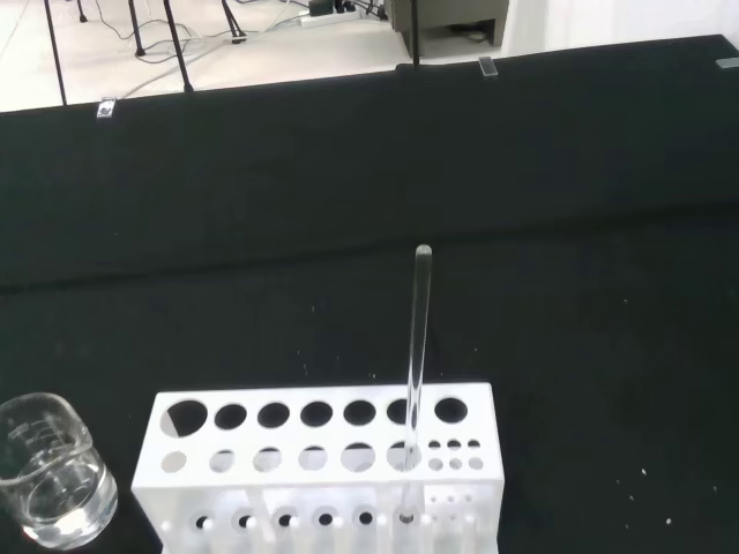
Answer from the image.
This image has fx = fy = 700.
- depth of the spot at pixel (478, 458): 43.7 cm
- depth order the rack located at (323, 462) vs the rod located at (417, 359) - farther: the rack
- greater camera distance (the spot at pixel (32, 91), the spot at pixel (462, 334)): the spot at pixel (32, 91)
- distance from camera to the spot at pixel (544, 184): 76.3 cm
